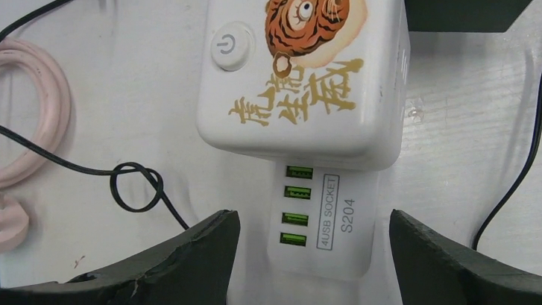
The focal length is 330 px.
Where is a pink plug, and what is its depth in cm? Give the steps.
Location: (12, 217)
Opposite edges: (12, 197), (12, 249)
Apparent span = 249 - 197 = 52 px
Real span ≈ 3.3 cm
Distance = focal length × real span / apparent span = 330 × 3.3 / 52 = 20.9 cm
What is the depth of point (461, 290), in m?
0.076
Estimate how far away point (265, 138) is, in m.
0.089
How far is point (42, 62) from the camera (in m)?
0.226
